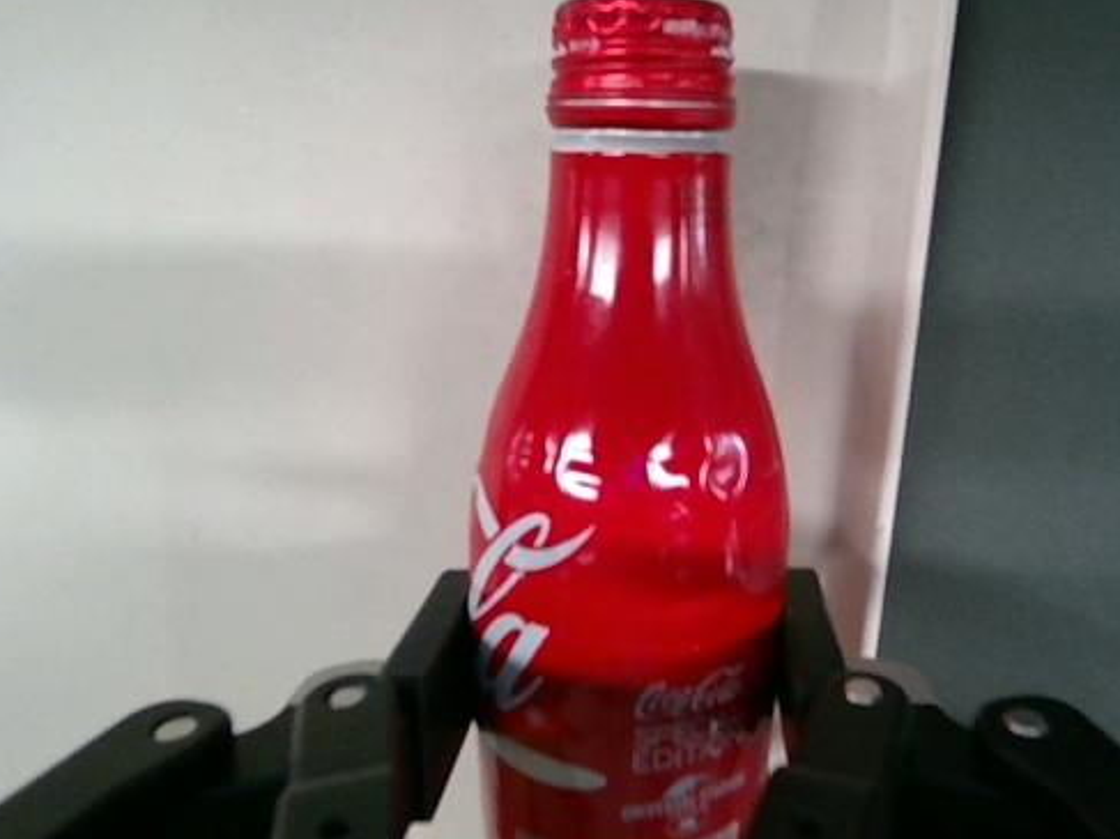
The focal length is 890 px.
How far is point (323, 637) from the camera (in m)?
0.189
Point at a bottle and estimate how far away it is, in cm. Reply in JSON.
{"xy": [628, 527], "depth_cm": 11.9}
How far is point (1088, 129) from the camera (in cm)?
17.7
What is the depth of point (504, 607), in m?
0.126
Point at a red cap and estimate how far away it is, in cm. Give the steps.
Location: (645, 60)
Edge pixels: (556, 59), (731, 63)
Size in pixels = √((731 − 556)² + (63 − 59)²) = 175 px
Actual size ≈ 2.5 cm
Depth = focal length × actual size ÷ size in pixels = 890 × 2.5 ÷ 175 = 12.7 cm
